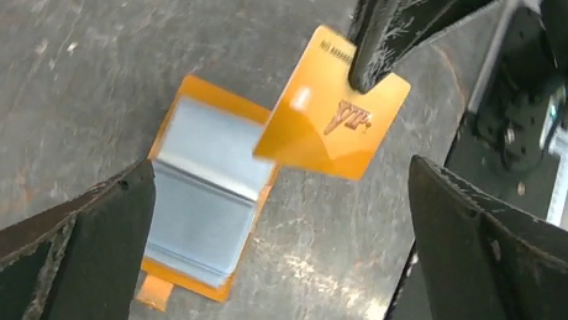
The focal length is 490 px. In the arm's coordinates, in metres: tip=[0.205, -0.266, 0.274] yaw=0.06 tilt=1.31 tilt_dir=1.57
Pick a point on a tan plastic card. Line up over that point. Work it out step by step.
Tan plastic card: pixel (324, 129)
Where the gripper would land: (214, 270)
Error right in the picture: about 0.026 m
Error up in the picture: about 0.031 m
Picture right, in the arm's axes = (cos(yaw), sin(yaw)) = (cos(0.06), sin(0.06)) = (0.998, 0.060)
Picture up, in the arm's axes = (-sin(yaw), cos(yaw)) = (-0.060, 0.998)
Move = error right * picture right + error up * picture up = 0.026 * (0.998, 0.060) + 0.031 * (-0.060, 0.998) = (0.024, 0.032) m
Target = tip + move = (0.205, -0.266) + (0.024, 0.032) = (0.229, -0.234) m
Length of the move = sqrt(0.024^2 + 0.032^2) = 0.040 m
Lined up to begin with (within 0.02 m)? 0.040 >= 0.02, so no
